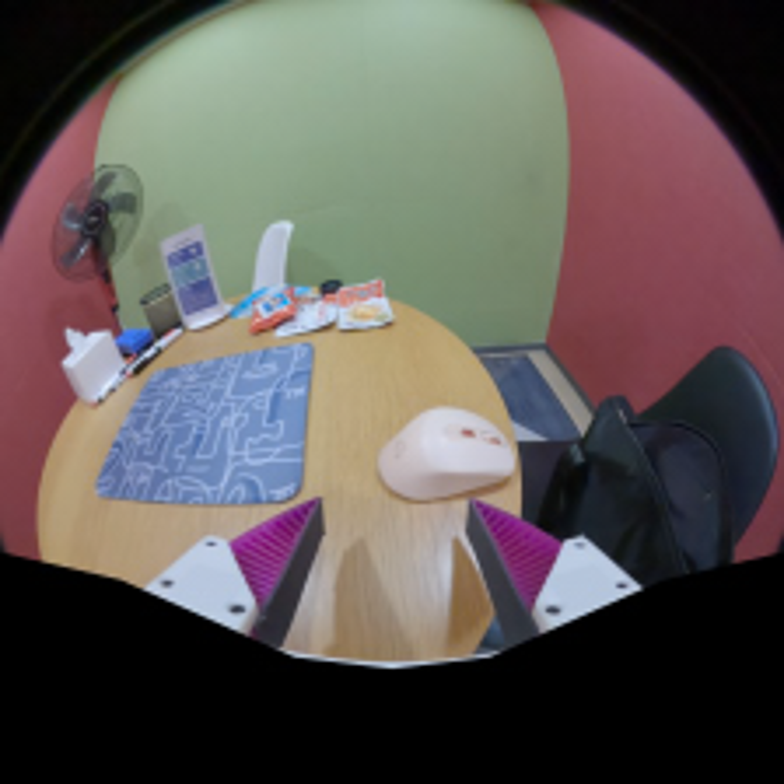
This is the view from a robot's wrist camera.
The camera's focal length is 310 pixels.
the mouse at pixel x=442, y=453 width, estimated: 6.7cm
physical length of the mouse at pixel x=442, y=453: 10.6cm
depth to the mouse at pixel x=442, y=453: 22.5cm
